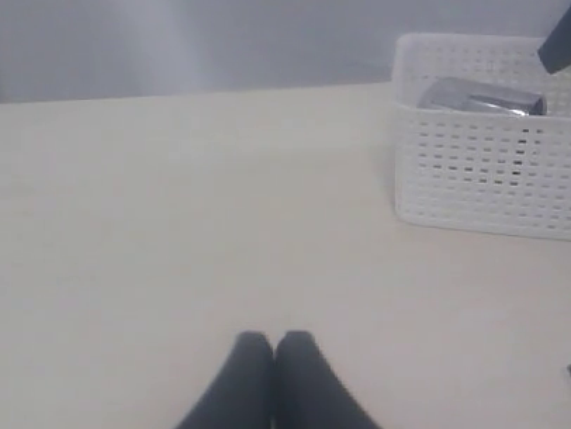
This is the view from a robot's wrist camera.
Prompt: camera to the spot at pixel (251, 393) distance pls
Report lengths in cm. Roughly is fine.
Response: 9

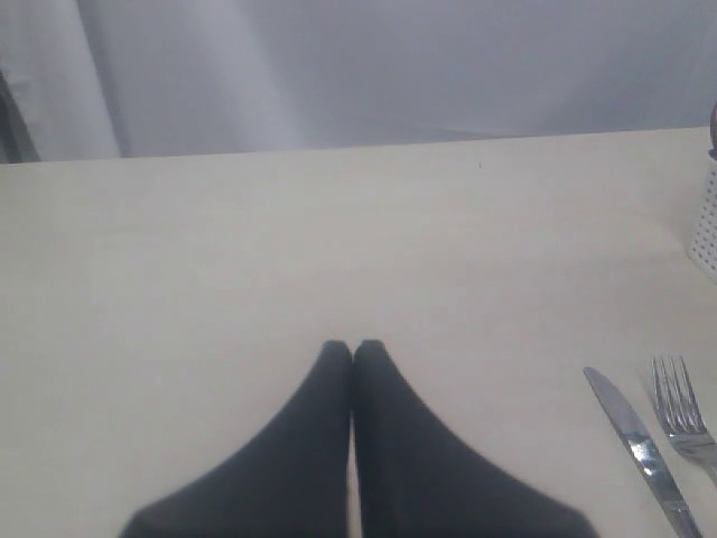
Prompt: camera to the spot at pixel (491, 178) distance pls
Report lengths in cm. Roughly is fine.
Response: 59

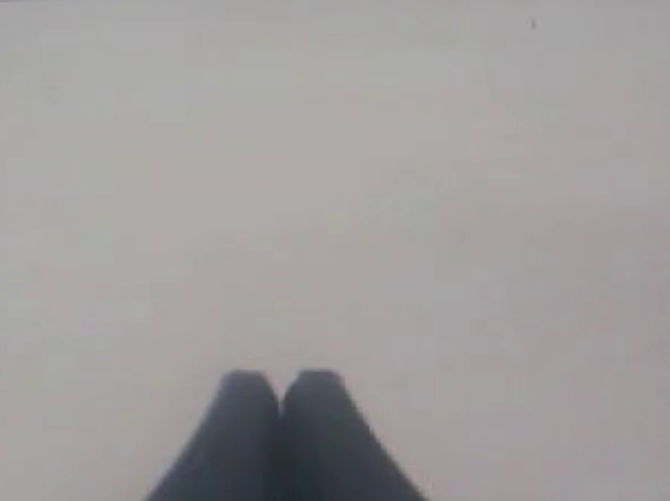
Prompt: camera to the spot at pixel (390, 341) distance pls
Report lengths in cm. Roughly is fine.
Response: 41

